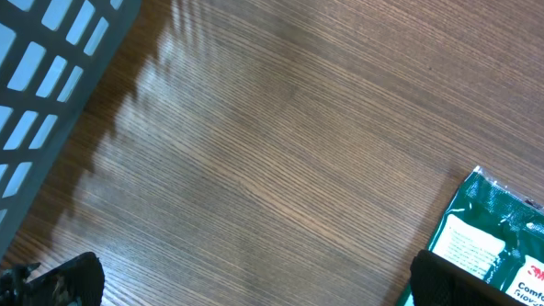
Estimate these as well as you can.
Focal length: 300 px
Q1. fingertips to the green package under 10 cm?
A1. no

